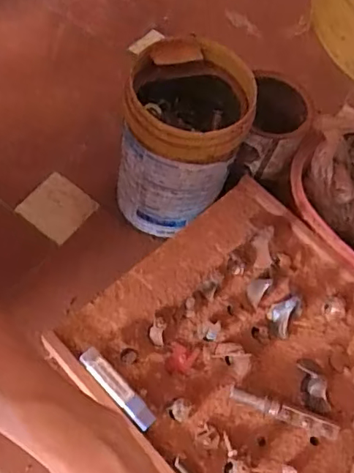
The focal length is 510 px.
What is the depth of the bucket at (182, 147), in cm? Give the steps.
Edges: (208, 39), (150, 235)
True size: about 22.5 cm
Size in the image = sqrt((208 - 150)^2 + (235 - 39)^2) = 204 px
Depth = focal length * true size / size in the image = 510 * 22.5 / 204 = 56.2 cm
